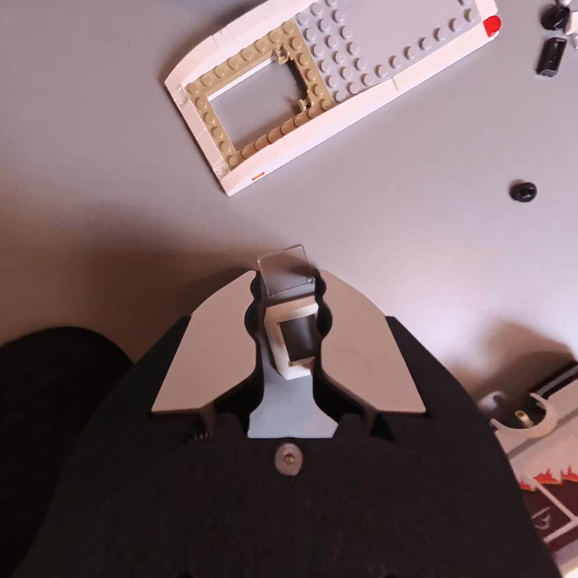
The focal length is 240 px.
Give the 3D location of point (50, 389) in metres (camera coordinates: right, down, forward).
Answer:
(-0.137, 0.058, 0.139)

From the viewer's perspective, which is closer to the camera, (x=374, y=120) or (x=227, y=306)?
(x=227, y=306)

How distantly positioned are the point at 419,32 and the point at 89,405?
26.8 cm

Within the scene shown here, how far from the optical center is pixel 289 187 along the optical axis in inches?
5.49

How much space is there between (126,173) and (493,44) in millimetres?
210

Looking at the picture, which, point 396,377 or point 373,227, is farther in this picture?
point 373,227

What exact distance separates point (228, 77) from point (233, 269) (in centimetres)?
10.0

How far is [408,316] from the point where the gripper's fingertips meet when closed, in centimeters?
7.9

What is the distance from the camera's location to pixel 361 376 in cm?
7.1

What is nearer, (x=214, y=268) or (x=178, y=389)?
(x=178, y=389)

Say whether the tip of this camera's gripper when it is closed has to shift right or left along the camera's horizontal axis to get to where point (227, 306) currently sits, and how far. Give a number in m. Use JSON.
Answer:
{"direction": "left", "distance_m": 0.025}

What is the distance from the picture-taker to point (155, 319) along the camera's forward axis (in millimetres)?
152

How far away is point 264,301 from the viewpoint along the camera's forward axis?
15.0 centimetres

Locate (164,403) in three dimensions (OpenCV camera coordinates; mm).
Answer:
(-33, 30, 64)

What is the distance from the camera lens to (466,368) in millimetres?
154

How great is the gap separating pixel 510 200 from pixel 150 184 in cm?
20.7

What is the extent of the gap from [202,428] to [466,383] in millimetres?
166

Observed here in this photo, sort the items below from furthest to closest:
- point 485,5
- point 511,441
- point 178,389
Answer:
point 511,441
point 485,5
point 178,389

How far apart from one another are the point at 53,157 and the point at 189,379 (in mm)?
161

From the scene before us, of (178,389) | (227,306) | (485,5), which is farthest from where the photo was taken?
(485,5)

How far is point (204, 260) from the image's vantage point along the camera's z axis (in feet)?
0.480

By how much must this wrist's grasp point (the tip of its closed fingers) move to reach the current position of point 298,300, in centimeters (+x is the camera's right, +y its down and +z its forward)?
(0.6, 1.5, 0.3)

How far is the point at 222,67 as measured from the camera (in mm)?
124

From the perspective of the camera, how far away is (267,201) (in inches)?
5.54

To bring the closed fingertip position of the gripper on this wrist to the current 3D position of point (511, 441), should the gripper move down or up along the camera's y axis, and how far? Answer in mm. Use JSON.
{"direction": "down", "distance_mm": 96}

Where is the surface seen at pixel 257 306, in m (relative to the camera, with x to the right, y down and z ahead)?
(-0.020, 0.011, 0.150)

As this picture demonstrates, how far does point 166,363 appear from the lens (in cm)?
7.5
